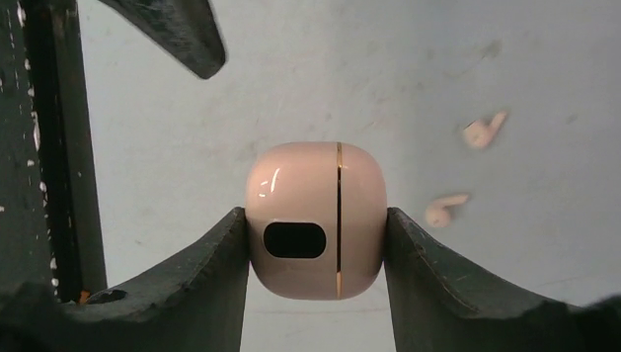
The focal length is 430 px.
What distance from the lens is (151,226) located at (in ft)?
0.958

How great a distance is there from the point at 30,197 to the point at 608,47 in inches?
15.58

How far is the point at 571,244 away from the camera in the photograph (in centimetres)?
28.9

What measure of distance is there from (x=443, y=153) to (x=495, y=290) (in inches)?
8.42

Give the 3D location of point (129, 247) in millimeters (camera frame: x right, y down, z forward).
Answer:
(-124, 49, 295)

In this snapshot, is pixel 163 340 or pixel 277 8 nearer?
pixel 163 340

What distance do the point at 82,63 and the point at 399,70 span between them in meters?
0.208

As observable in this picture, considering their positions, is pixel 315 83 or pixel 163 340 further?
pixel 315 83

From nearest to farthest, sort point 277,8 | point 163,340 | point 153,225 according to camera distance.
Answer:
point 163,340 < point 277,8 < point 153,225

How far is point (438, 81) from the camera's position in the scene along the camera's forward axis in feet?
0.899

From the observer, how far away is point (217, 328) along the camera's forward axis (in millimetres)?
96

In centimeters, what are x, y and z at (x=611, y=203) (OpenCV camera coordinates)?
(20.5, 1.8, 28.4)

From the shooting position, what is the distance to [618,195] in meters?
0.283

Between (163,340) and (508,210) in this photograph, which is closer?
(163,340)

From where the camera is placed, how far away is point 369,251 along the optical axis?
131mm

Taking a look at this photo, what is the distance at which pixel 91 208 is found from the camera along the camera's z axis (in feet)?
0.967

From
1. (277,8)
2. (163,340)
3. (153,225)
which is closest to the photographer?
(163,340)

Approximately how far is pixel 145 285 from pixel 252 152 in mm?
203

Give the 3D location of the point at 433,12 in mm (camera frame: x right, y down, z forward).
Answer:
(79, -105, 268)

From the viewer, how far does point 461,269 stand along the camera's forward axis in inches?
3.56

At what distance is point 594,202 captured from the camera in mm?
284

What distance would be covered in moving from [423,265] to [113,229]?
0.843ft

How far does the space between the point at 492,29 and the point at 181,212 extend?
0.780 ft
